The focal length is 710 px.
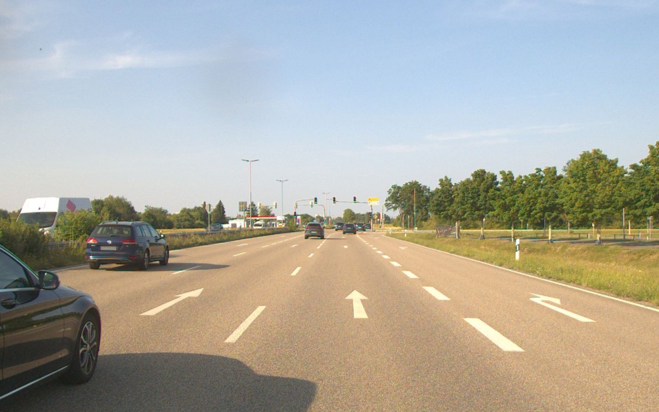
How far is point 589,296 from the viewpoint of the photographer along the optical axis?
600 inches

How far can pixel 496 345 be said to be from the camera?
28.9ft

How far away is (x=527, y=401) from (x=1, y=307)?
4.28 metres

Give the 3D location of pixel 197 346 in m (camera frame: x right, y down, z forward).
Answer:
(-1.61, 1.64, 8.75)

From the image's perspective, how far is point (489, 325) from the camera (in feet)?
34.9

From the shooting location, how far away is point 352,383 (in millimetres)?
6851

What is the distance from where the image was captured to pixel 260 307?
42.2 feet

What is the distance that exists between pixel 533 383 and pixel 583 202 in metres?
59.6

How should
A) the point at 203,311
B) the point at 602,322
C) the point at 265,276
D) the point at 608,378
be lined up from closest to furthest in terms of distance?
the point at 608,378, the point at 602,322, the point at 203,311, the point at 265,276

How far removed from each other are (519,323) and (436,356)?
10.8 feet

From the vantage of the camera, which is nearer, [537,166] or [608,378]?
[608,378]

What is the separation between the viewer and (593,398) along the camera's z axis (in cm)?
625

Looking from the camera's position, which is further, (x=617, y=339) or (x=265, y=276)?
(x=265, y=276)

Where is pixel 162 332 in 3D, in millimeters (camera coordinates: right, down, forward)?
(-2293, 1661, 9888)

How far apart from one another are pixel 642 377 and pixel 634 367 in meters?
0.56

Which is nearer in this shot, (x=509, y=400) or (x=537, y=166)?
(x=509, y=400)

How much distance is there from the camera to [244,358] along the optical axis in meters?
8.02

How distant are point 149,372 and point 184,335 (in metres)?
2.32

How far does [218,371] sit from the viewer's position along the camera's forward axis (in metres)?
7.31

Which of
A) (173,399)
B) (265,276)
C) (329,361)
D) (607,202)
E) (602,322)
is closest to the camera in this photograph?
(173,399)

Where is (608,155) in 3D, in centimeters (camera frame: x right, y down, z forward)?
(2496, -429, 6315)

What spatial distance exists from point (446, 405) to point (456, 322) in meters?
5.30

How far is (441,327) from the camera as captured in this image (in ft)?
34.4
